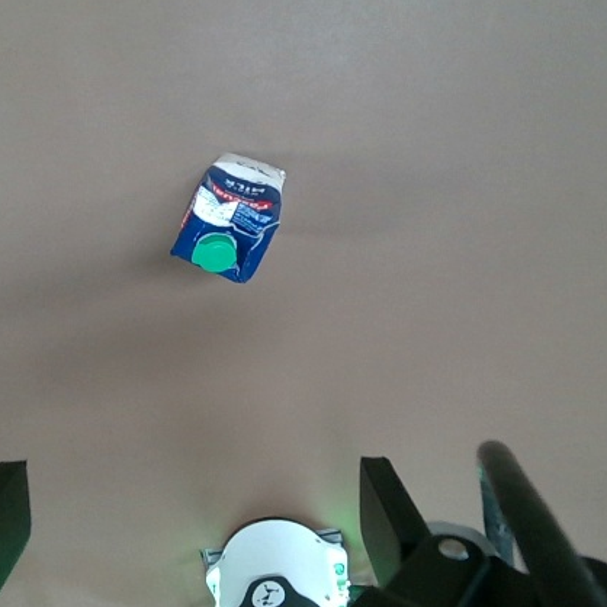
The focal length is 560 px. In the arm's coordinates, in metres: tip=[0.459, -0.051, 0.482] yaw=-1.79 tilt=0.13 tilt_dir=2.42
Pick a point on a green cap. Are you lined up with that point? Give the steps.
Green cap: pixel (217, 250)
Where the gripper would land: (236, 255)
Offset right in the picture: about -0.015 m
Offset up in the picture: about 0.005 m
Picture right, in the arm's axes = (cos(yaw), sin(yaw)) = (cos(-1.79), sin(-1.79)) = (-0.217, -0.976)
Picture up, in the arm's axes = (-sin(yaw), cos(yaw)) = (0.976, -0.217)
Move = offset right * picture right + offset up * picture up = -0.015 * (-0.217, -0.976) + 0.005 * (0.976, -0.217) = (0.008, 0.014) m
New position = tip + move = (0.459, -0.051) + (0.008, 0.014) = (0.467, -0.037) m
Length of the move = sqrt(0.008^2 + 0.014^2) = 0.016 m
Lined up (within 0.02 m)? 0.016 < 0.02, so yes
